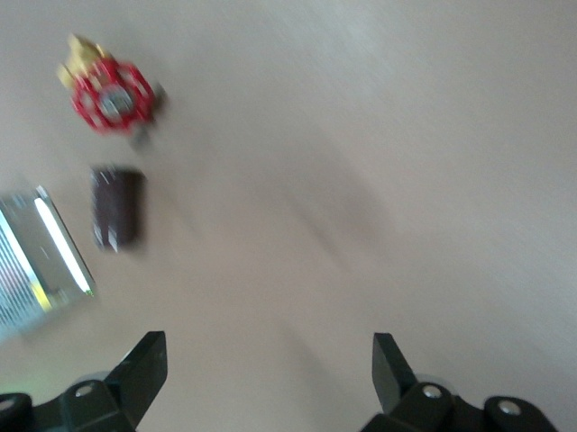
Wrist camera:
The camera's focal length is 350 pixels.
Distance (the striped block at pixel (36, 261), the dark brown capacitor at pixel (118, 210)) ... 3.5 inches
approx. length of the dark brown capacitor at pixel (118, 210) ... 2.5 inches
